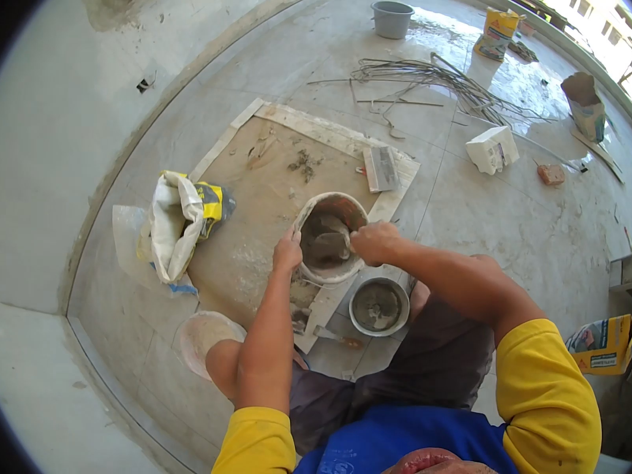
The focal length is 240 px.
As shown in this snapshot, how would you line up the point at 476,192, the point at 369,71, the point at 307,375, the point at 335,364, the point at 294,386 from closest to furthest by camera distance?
the point at 294,386
the point at 307,375
the point at 335,364
the point at 476,192
the point at 369,71

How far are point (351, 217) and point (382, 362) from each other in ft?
1.610

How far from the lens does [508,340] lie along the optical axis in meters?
0.195

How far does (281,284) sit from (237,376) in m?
0.194

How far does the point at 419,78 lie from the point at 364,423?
1.493 meters

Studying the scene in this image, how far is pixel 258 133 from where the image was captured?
97.8 centimetres

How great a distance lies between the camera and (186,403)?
75.4 cm

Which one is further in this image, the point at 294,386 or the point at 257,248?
the point at 257,248

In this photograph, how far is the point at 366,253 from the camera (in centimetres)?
41.5

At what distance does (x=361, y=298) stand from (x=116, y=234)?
941mm

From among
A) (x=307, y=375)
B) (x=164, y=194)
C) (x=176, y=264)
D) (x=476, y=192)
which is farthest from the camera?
(x=476, y=192)

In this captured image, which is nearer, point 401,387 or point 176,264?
point 401,387

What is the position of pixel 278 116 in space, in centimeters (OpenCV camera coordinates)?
(-17.6, -54.0, 99.1)

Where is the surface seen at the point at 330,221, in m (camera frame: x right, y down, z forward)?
(0.044, -0.046, 0.736)

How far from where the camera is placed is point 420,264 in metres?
0.328

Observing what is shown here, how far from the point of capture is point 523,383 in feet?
0.462

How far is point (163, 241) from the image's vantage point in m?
0.608

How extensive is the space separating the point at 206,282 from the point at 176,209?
0.291 meters

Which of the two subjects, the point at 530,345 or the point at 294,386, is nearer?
the point at 530,345

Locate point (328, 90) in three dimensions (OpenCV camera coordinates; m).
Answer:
(0.049, -0.747, 1.077)

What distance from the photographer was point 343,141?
3.021 ft

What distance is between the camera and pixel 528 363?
150 millimetres

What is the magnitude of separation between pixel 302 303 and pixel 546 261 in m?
1.038
